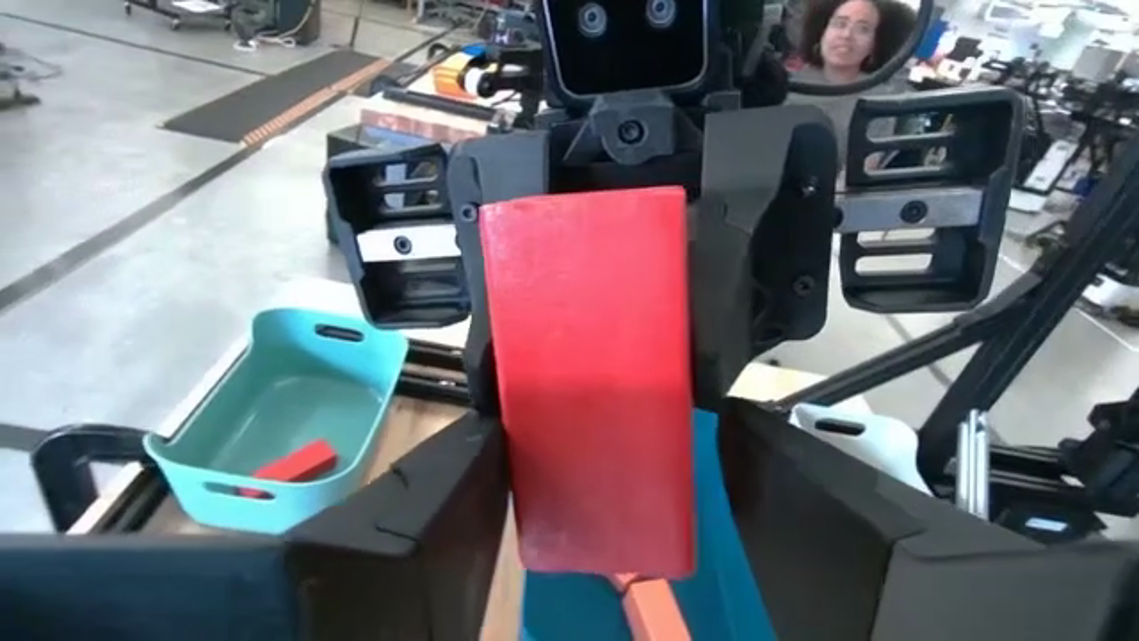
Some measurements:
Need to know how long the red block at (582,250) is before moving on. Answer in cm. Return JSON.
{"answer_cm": 6.0}
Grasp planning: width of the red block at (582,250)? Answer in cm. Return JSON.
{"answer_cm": 2.8}
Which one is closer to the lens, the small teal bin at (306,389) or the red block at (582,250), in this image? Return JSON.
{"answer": "red block"}
